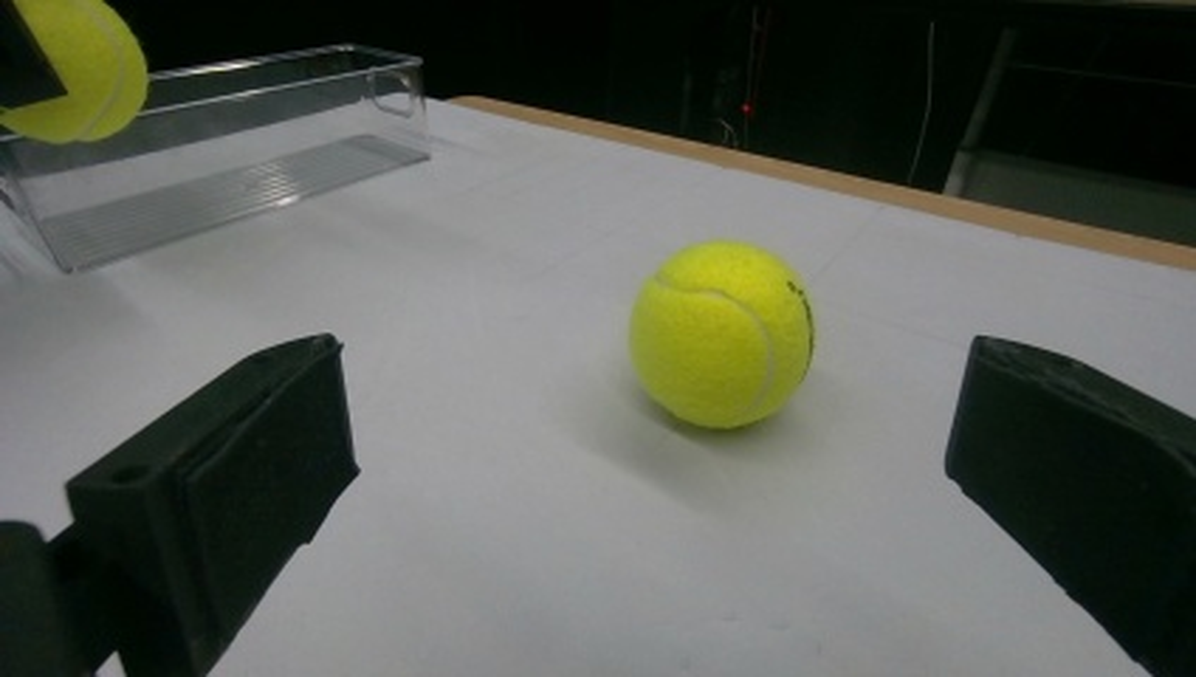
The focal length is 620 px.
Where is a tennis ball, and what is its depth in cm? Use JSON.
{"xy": [720, 314], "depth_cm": 19.1}
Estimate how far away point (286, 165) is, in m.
0.39
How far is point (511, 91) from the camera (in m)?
1.29
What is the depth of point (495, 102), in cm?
66.9
